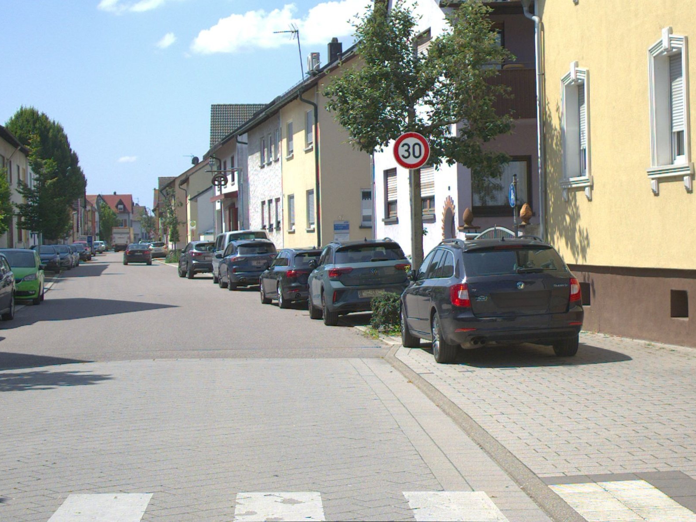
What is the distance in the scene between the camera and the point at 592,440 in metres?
11.3

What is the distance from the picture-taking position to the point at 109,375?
17.7 metres

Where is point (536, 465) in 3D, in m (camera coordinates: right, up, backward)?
(1.29, -1.39, -10.23)

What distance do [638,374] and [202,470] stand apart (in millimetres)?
7221

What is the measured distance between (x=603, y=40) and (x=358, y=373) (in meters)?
7.10

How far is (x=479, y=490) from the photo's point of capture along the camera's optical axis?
9.35m

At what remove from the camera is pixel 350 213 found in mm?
48979

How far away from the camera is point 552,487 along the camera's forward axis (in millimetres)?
9341

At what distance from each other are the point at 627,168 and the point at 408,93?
17.6 ft

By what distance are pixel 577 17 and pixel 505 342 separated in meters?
7.53

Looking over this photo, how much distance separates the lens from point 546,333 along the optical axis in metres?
17.3

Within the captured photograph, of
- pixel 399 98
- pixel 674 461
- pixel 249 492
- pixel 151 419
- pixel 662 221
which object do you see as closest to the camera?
pixel 249 492

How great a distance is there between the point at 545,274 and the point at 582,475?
25.7ft

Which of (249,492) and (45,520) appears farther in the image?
(249,492)

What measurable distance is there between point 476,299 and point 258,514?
30.2ft

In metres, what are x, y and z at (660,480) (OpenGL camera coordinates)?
(1.96, -1.37, -9.37)

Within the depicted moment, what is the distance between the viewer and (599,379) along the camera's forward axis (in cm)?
1591

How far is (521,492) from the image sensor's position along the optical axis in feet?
30.4

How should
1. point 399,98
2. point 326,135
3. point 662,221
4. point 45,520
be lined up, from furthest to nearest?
1. point 326,135
2. point 399,98
3. point 662,221
4. point 45,520

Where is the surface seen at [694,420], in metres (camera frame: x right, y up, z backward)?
(2.84, -1.30, -12.22)

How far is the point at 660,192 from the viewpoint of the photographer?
19.9 m

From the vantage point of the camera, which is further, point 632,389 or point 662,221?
point 662,221

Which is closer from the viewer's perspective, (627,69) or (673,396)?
(673,396)
